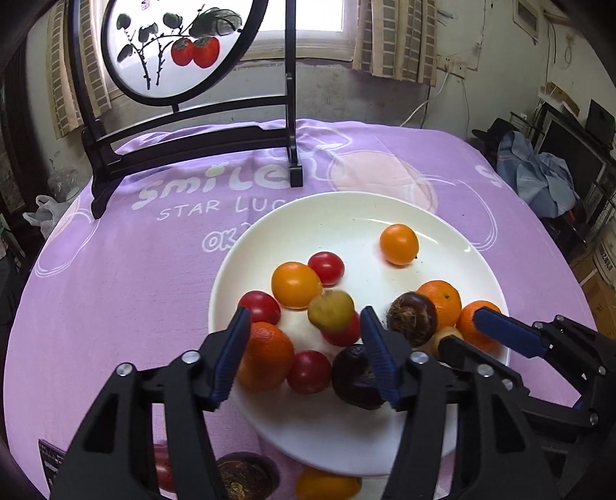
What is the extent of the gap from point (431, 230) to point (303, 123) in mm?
341

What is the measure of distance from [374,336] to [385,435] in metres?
0.097

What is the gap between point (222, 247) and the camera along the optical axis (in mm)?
234

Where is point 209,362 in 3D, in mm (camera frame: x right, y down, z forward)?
(-34, 39, 74)

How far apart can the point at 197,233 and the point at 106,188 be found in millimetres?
254

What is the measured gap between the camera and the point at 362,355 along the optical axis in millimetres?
141

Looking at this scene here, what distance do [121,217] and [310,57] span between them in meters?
0.849

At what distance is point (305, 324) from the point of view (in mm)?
181

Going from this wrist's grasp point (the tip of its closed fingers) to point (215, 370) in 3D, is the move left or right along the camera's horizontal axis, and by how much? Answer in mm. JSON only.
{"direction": "left", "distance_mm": 30}

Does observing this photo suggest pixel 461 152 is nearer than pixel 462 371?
No

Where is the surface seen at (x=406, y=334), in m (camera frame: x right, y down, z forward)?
(0.073, 0.057, 0.151)

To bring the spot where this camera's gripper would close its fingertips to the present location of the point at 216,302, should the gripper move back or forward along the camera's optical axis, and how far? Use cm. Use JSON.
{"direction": "forward", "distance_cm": 2.8}

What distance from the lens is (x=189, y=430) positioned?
0.043 metres

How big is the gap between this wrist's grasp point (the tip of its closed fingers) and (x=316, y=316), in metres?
0.013

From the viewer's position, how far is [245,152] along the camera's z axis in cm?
35.9

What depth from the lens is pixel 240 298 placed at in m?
0.178

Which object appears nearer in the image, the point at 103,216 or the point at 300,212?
the point at 300,212

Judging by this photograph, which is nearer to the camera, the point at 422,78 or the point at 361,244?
the point at 361,244

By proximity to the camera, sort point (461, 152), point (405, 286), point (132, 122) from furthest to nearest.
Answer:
point (132, 122) > point (461, 152) > point (405, 286)

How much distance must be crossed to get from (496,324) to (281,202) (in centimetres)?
25.6

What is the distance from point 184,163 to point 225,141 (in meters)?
0.089

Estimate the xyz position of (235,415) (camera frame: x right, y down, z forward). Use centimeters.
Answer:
(-5.0, 11.7, 13.6)

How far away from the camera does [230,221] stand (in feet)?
0.834

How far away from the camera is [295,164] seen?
0.309 metres

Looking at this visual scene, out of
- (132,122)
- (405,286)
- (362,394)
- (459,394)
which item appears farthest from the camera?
(132,122)

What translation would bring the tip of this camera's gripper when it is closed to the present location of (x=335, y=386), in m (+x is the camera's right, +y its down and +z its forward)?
(0.020, 0.049, 0.002)

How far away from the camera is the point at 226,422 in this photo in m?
0.132
